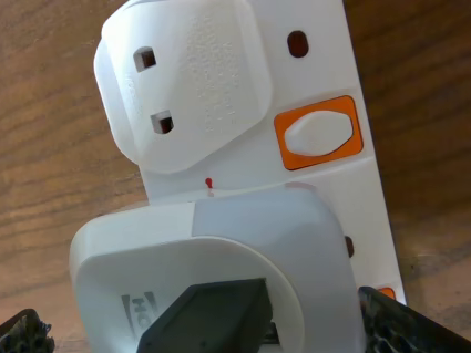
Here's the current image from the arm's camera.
What distance lies between the white adapter at (227, 79) and the tips of the gripper? Roughly is fine. Say it as you would aloud.
seven centimetres
Quick sanity check: is the orange rocker switch closer than 9 centimetres to the end effector tips?
yes
